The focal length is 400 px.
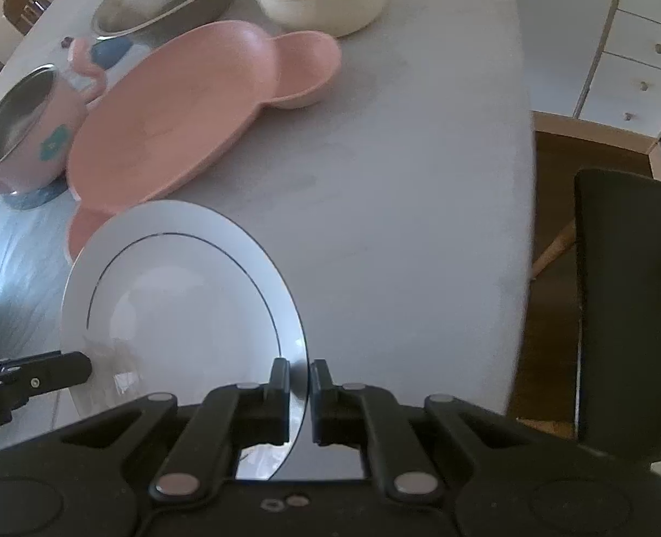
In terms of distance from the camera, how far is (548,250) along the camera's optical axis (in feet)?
2.595

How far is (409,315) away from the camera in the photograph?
219 millimetres

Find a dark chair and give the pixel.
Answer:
(649, 315)

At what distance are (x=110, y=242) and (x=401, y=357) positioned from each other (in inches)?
6.39

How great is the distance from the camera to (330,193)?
254mm

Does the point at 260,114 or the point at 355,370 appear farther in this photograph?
the point at 260,114

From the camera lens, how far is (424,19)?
0.289 meters

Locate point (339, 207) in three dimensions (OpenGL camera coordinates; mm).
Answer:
(6, 38, -249)

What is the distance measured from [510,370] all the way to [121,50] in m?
0.492

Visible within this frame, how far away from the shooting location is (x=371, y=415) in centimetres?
8.4

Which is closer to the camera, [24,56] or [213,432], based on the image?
[213,432]

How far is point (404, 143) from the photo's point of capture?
0.834 ft

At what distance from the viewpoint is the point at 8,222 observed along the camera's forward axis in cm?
32.7

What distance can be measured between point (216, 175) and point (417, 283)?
160 millimetres

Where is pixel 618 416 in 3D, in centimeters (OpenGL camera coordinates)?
(39.3, -19.5, -41.7)

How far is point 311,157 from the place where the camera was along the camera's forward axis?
0.266m

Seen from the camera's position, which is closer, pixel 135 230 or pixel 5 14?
pixel 135 230

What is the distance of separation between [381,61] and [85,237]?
0.259 metres
